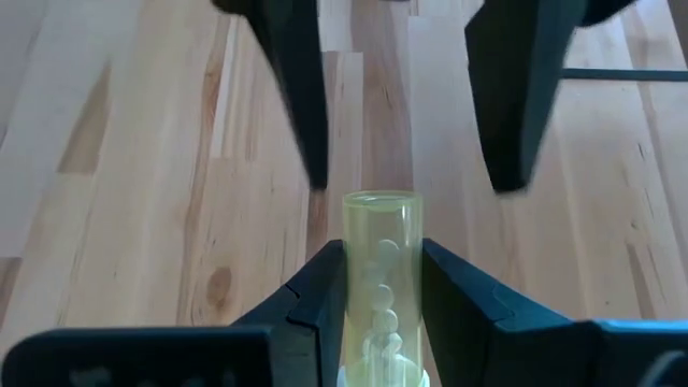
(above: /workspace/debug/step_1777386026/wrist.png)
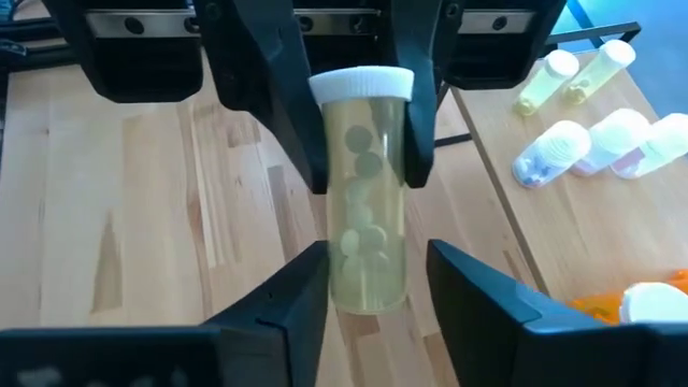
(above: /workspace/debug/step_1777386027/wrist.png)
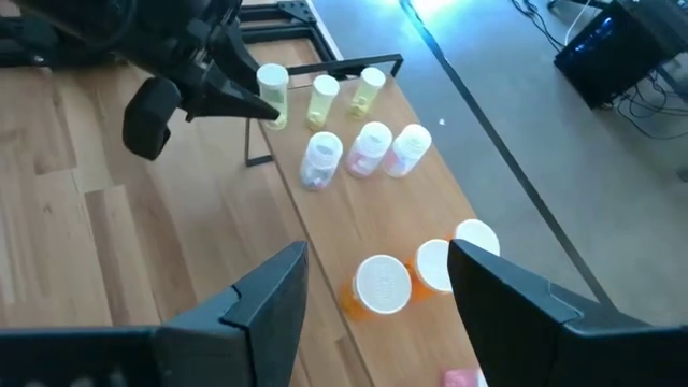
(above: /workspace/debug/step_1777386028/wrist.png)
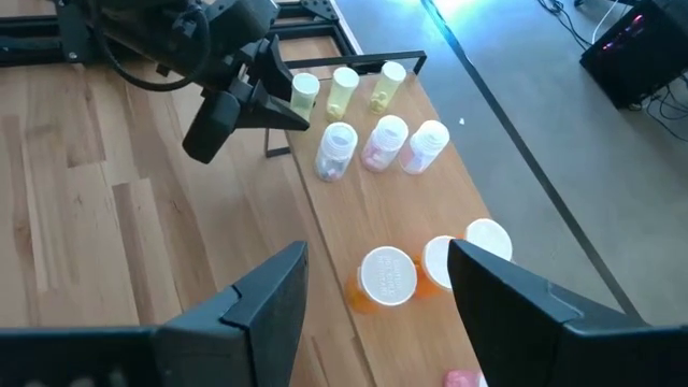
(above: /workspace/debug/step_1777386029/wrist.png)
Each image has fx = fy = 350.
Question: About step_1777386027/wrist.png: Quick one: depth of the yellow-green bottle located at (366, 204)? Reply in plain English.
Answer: Measured from the camera, the yellow-green bottle located at (366, 204) is 91 mm away.

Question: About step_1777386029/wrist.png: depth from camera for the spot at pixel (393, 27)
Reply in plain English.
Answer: From where the picture was taken, the spot at pixel (393, 27) is about 2116 mm away.

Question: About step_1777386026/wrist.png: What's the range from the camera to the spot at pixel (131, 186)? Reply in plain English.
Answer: The spot at pixel (131, 186) has a depth from the camera of 288 mm.

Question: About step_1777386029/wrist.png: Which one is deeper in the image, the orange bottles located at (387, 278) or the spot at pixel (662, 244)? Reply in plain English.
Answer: Of the spot at pixel (662, 244) and the orange bottles located at (387, 278), the camera is farther from the spot at pixel (662, 244).

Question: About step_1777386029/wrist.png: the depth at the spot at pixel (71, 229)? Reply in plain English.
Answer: Measured from the camera, the spot at pixel (71, 229) is 416 mm away.

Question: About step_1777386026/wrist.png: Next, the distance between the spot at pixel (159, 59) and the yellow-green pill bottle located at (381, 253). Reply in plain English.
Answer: The actual distance between the spot at pixel (159, 59) and the yellow-green pill bottle located at (381, 253) is close to 327 mm.

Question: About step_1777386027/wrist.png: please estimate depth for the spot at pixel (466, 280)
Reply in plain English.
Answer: The spot at pixel (466, 280) appears at a camera distance of 79 mm.

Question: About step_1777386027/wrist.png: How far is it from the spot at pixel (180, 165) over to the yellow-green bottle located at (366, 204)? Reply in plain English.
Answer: Straight-line distance, the spot at pixel (180, 165) to the yellow-green bottle located at (366, 204): 420 mm.

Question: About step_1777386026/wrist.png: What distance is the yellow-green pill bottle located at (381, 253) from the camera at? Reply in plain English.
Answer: The range from the camera to the yellow-green pill bottle located at (381, 253) is 96 mm.

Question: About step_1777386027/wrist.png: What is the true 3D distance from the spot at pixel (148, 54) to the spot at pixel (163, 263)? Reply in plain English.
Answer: The Euclidean distance from the spot at pixel (148, 54) to the spot at pixel (163, 263) measures 327 mm.

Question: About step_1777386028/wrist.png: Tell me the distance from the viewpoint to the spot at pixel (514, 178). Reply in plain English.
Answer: The estimated depth of the spot at pixel (514, 178) from the camera is 1887 mm.

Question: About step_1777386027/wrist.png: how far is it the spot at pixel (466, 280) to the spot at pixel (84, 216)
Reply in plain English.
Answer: The distance of the spot at pixel (466, 280) from the spot at pixel (84, 216) is about 477 mm.

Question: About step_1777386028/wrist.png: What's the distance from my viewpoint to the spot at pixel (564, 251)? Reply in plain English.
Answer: The spot at pixel (564, 251) is at a depth of 1759 mm.

